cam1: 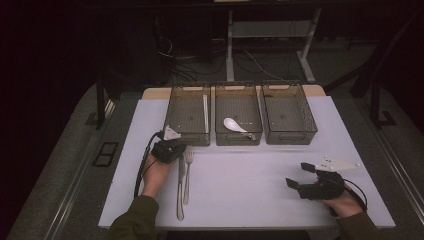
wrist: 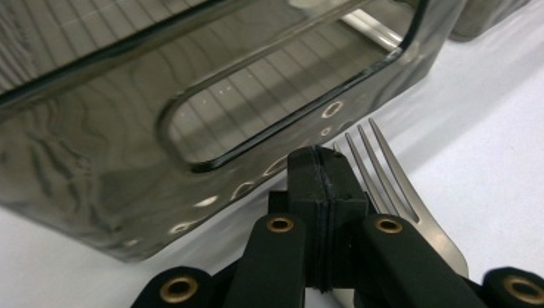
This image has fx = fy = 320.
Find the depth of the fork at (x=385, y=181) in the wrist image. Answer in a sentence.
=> From the lens, the fork at (x=385, y=181) in the wrist image is about 106 millimetres away.
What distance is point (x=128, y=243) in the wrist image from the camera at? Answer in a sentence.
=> Relative to the camera, point (x=128, y=243) in the wrist image sits at a depth of 98 millimetres.
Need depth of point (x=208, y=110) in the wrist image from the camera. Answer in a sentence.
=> The camera sees point (x=208, y=110) in the wrist image at a depth of 146 millimetres.
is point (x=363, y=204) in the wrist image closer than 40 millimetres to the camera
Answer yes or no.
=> No.
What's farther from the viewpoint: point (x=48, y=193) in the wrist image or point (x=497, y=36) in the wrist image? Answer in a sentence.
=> Of point (x=48, y=193) in the wrist image and point (x=497, y=36) in the wrist image, the more distant from the viewpoint is point (x=497, y=36) in the wrist image.
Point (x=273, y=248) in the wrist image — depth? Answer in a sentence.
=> The picture puts point (x=273, y=248) in the wrist image at a depth of 62 millimetres.
